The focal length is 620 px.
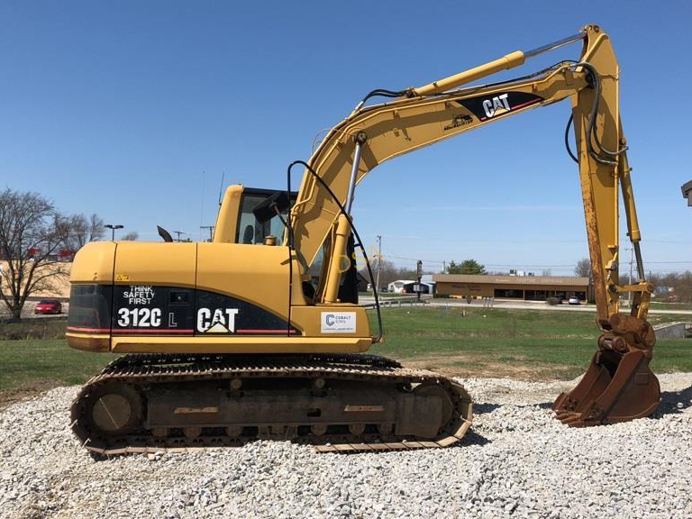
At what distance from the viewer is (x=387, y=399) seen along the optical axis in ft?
23.2

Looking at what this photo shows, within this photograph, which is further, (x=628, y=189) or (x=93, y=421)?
(x=628, y=189)

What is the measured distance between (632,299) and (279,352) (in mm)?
5304

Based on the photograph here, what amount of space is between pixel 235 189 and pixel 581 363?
10.6m

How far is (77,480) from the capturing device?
5869 millimetres

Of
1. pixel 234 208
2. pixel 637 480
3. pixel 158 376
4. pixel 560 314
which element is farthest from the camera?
pixel 560 314

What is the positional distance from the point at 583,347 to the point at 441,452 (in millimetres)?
14996

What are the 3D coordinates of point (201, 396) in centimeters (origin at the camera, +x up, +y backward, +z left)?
(-149, -680, 157)

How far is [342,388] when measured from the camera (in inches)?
277

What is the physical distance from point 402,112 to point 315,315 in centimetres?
295

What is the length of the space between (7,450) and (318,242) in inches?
164

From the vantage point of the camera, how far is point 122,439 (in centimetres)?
680

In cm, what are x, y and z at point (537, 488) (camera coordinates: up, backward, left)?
(-195, -528, -163)

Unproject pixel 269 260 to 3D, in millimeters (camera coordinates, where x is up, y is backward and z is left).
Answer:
(-15, -6984, 848)

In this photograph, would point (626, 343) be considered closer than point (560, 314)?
Yes

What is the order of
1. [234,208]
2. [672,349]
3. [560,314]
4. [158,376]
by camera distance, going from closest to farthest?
1. [158,376]
2. [234,208]
3. [672,349]
4. [560,314]

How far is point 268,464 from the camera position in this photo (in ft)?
18.8

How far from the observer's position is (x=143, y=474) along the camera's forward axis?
6.03 m

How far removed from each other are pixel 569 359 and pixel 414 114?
10095 millimetres

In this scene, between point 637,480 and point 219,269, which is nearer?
point 637,480

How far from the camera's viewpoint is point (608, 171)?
8723 mm

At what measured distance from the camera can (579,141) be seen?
874 cm

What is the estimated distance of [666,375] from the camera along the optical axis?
12387 mm
